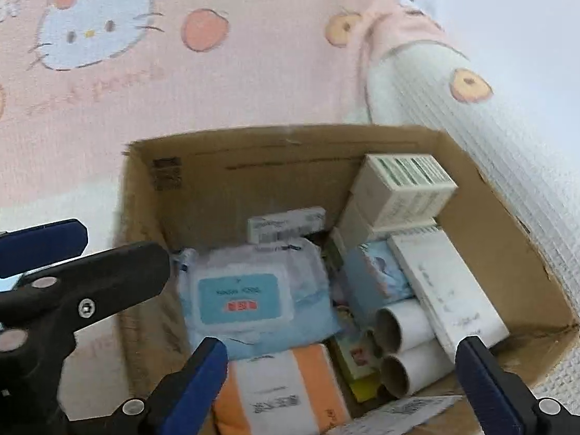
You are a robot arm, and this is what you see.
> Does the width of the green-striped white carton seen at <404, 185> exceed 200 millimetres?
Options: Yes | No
No
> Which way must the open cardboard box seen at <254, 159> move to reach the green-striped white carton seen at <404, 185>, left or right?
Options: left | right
right
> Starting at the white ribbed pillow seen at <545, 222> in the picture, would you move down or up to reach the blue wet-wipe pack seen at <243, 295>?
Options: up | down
down
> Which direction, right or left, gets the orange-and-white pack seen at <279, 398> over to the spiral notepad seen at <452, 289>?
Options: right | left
right
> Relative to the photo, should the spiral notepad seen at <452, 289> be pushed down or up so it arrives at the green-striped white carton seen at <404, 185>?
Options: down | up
up
